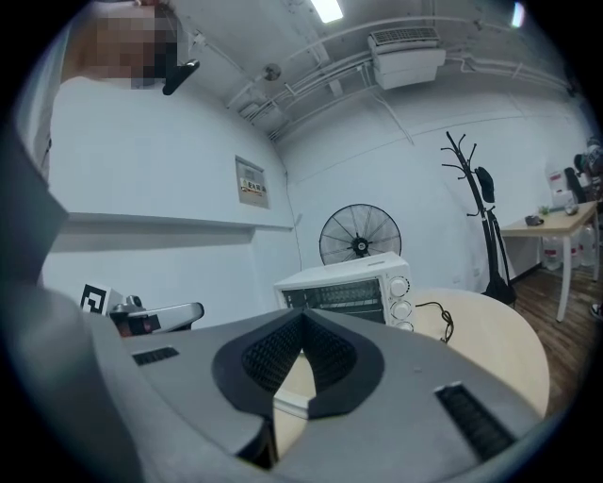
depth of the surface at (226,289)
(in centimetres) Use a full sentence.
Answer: The estimated depth of the surface at (226,289) from the camera is 107.5 cm.
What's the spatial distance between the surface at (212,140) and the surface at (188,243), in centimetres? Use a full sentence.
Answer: In the real scene, the surface at (212,140) and the surface at (188,243) are separated by 99.8 cm, point to point.
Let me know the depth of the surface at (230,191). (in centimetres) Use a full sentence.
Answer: Looking through the camera, the surface at (230,191) is about 117.1 cm away.
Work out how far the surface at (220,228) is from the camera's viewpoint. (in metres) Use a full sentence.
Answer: The depth of the surface at (220,228) is 1.178 m.
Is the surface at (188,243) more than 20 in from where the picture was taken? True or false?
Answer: True.
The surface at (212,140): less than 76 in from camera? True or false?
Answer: True.
